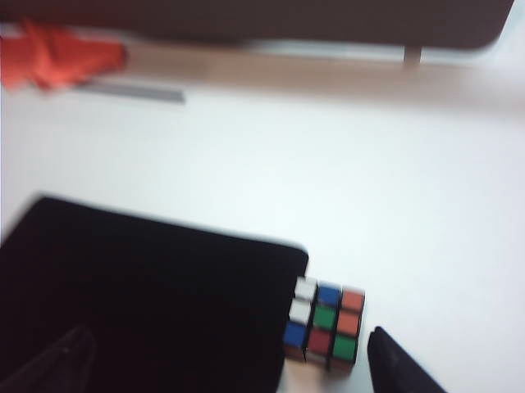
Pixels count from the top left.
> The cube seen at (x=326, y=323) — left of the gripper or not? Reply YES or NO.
NO
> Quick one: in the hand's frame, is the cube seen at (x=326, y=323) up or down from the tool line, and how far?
154 mm down
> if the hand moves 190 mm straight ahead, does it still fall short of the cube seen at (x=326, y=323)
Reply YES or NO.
NO
